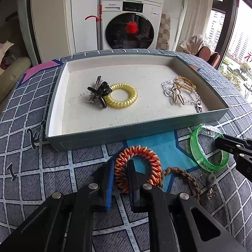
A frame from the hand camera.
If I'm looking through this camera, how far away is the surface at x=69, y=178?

11.3 cm

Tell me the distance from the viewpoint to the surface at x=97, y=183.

8.2 cm

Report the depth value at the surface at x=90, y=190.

7.1 cm

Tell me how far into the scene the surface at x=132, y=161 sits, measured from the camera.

11.5 cm

